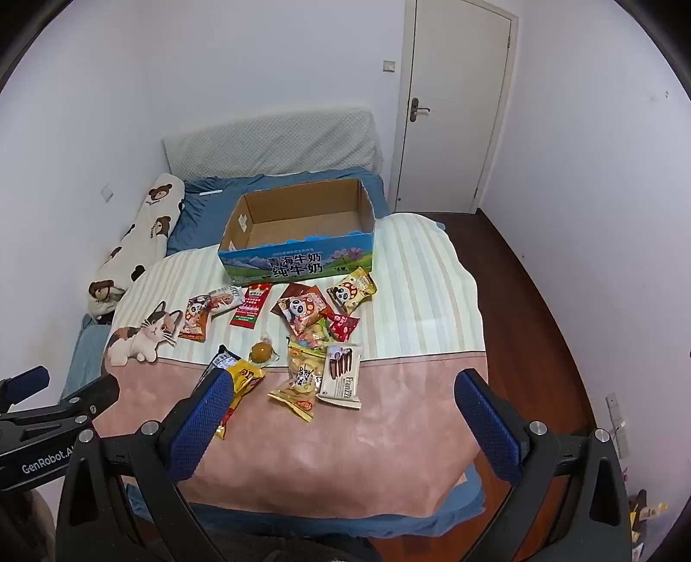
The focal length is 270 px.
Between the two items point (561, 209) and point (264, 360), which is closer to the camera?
point (264, 360)

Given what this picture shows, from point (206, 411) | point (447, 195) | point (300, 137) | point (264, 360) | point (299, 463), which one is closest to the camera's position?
point (206, 411)

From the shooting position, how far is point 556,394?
113.9cm

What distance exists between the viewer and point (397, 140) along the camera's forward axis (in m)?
1.68

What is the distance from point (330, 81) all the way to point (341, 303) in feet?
5.38

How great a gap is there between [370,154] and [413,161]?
358mm

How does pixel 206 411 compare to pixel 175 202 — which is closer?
pixel 206 411

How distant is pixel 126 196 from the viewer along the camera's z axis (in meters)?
1.10

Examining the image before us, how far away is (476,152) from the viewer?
5.669ft

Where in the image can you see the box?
(302, 234)

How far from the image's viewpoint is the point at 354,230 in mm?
717

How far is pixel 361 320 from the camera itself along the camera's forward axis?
54.6 centimetres

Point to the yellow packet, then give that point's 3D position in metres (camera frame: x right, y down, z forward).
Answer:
[244,378], at (-0.183, 0.156, 0.455)

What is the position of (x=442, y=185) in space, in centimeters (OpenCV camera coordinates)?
(82.9, -90.0, 195.5)

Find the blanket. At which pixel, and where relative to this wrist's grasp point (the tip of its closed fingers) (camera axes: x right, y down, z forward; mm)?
(411, 410), offset (122, 171, 304)

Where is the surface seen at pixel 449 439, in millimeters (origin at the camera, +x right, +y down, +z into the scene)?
(192, 261, 398)

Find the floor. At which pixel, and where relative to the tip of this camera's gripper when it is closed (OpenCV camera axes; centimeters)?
[540,303], offset (146.3, 3.3, 143.0)

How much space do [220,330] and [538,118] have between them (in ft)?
6.93

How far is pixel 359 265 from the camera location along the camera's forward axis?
1.967 ft

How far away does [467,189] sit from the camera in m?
1.99

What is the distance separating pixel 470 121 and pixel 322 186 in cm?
167.4
